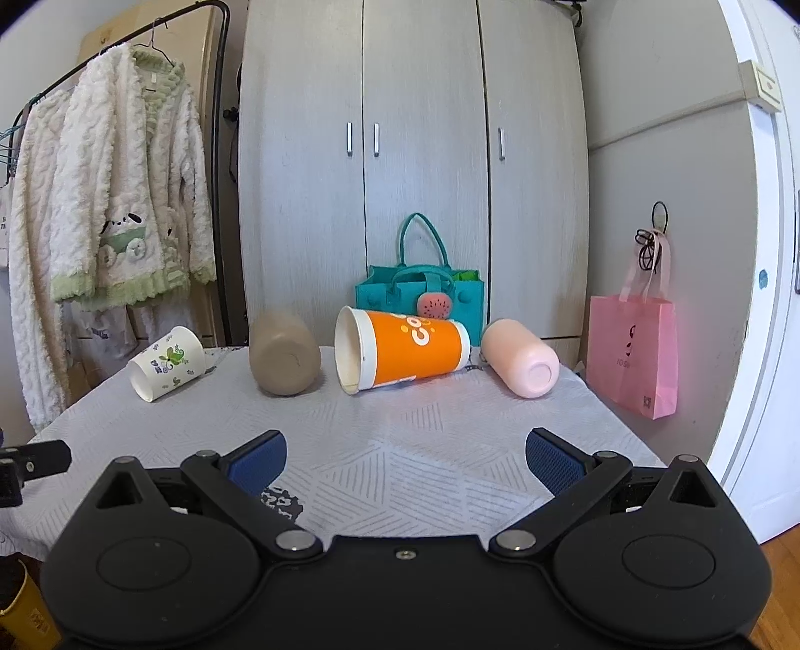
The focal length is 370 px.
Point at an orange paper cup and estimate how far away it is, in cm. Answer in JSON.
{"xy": [381, 348], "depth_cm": 35.9}
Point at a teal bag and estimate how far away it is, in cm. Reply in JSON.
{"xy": [393, 290], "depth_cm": 82.8}
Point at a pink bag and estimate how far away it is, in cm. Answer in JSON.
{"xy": [631, 364], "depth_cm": 79.2}
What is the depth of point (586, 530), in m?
0.055
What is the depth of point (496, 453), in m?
0.281
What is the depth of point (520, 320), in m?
1.130
